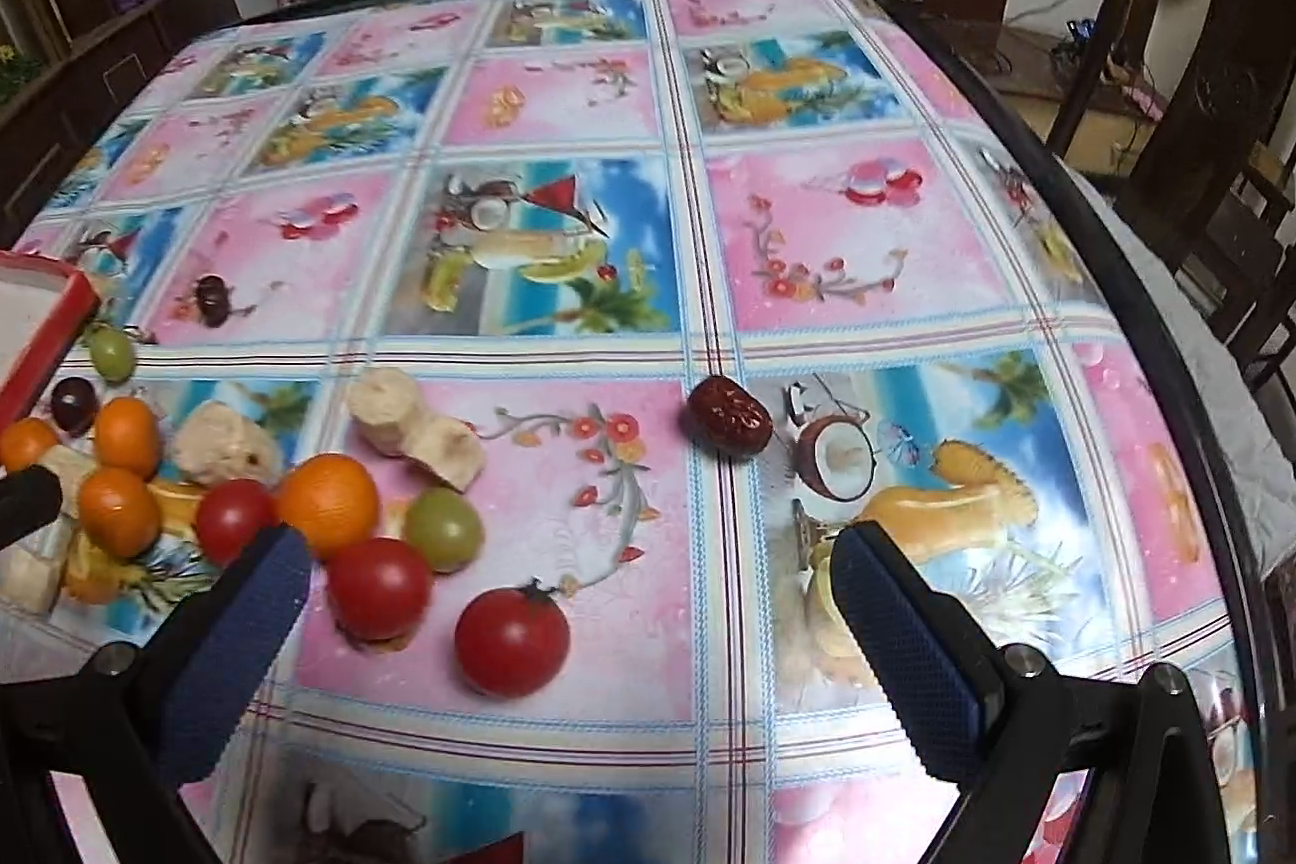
Operator: How long is the dark date-looking fruit @ [727, 414] in reality? Roughly is fine.
Robot: Roughly 3 centimetres.
Operator: Does the dark date-looking fruit @ [727, 414] stretch wider than 4 centimetres? Yes or no?
Robot: No.
Operator: Which sits further from the lens, the dark date-looking fruit @ [727, 414] or the red tomato @ [511, 636]?
Robot: The dark date-looking fruit.
